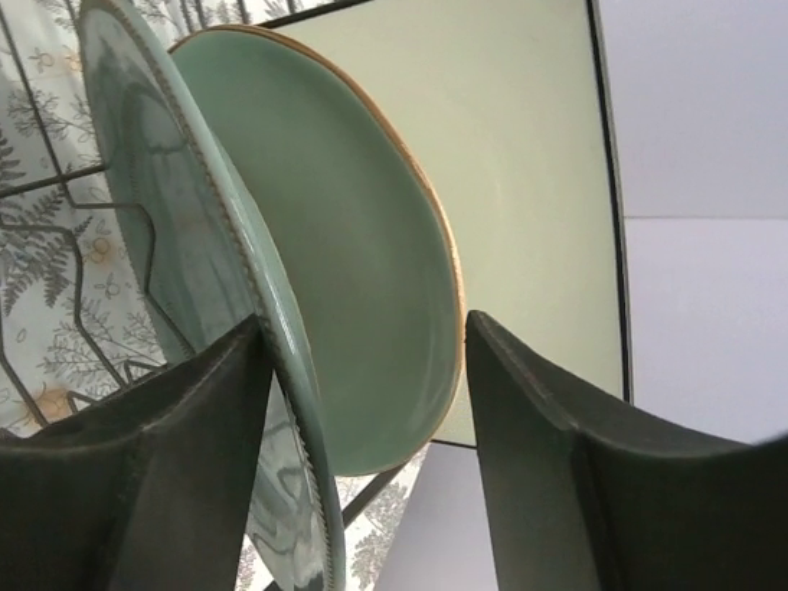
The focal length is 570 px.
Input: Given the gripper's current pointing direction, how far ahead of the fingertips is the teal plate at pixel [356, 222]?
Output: 4.8cm
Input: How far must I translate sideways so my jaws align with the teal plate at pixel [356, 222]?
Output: left 0.5cm
